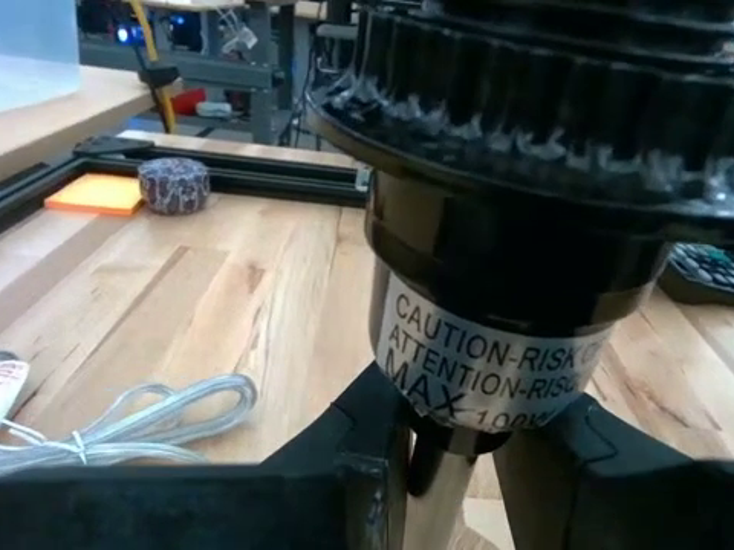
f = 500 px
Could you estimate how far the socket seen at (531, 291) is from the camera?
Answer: 57 millimetres
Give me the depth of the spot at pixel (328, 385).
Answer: 269 millimetres
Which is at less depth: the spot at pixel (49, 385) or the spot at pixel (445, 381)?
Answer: the spot at pixel (445, 381)
